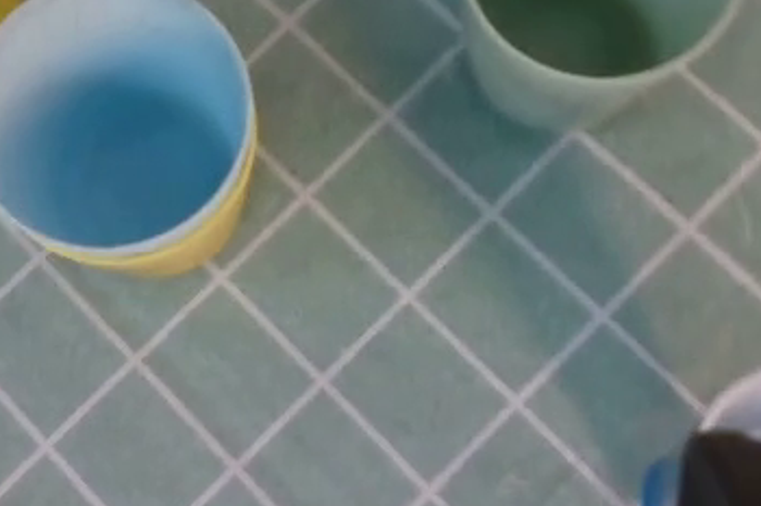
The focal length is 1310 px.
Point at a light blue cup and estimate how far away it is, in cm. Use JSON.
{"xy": [107, 98], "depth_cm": 42.9}
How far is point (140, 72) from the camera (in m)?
0.418
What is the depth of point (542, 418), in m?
0.436
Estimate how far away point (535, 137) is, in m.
0.461
